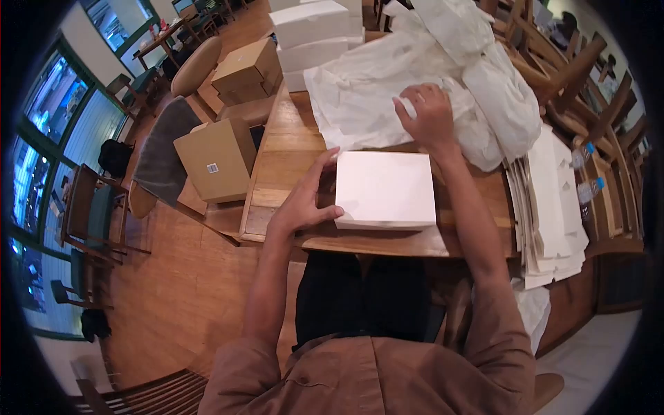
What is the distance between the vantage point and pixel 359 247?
38.1 cm

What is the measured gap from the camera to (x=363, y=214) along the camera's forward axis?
1.061 ft

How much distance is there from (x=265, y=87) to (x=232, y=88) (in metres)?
0.18

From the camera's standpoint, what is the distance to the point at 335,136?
0.40m

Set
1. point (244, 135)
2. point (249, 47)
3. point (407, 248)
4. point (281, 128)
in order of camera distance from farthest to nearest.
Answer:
point (249, 47), point (244, 135), point (281, 128), point (407, 248)

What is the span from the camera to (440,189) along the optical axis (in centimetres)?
38.8

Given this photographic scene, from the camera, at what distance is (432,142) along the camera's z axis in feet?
1.07

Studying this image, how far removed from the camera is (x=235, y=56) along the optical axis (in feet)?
2.50

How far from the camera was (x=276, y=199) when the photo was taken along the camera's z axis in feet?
1.40

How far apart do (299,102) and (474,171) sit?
46.4cm

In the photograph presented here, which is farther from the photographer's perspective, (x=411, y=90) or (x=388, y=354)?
(x=411, y=90)

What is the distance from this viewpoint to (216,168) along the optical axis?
0.62 m

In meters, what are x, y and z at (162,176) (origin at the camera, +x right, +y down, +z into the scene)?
(-0.594, -0.100, 0.563)

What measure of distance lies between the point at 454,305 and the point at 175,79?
1.39 m

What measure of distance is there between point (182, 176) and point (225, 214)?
0.23 meters

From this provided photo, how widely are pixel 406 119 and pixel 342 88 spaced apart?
0.18 m

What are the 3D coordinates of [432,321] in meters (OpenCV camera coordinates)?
(0.295, 0.347, 0.516)

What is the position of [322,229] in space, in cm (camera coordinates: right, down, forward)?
(-2.0, 4.4, 39.1)

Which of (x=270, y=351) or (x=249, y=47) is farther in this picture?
(x=249, y=47)

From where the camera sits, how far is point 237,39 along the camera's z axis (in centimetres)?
177.9

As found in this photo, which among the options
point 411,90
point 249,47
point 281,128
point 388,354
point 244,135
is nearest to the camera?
point 388,354

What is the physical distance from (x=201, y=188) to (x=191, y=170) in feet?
0.27
